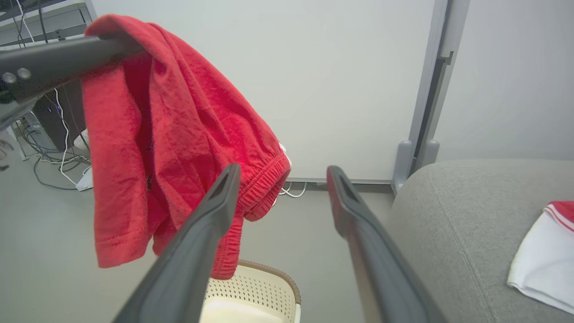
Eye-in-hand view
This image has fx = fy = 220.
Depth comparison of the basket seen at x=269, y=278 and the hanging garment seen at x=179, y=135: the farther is the basket.
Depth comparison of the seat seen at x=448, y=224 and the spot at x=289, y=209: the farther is the spot at x=289, y=209.
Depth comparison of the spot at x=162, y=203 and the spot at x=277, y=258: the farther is the spot at x=277, y=258.
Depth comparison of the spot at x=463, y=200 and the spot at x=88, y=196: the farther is the spot at x=88, y=196.
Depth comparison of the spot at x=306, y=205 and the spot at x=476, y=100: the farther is the spot at x=306, y=205.
